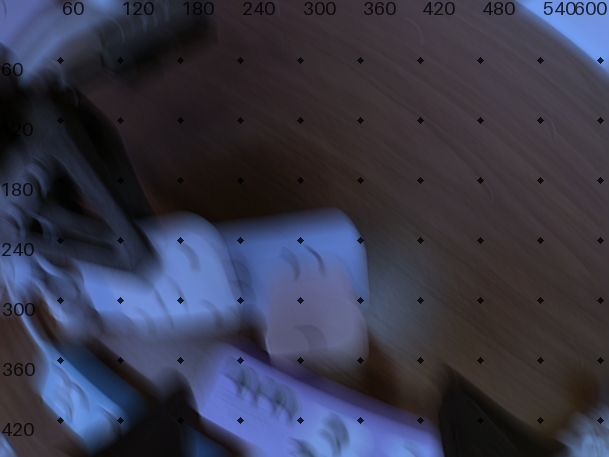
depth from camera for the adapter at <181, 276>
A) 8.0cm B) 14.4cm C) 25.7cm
B

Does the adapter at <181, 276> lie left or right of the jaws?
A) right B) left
B

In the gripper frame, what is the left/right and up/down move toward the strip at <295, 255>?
0.9cm left, 0.8cm up.

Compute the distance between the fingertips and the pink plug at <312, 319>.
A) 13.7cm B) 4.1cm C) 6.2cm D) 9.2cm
B

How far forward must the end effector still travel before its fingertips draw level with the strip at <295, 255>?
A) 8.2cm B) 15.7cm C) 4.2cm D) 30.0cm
A

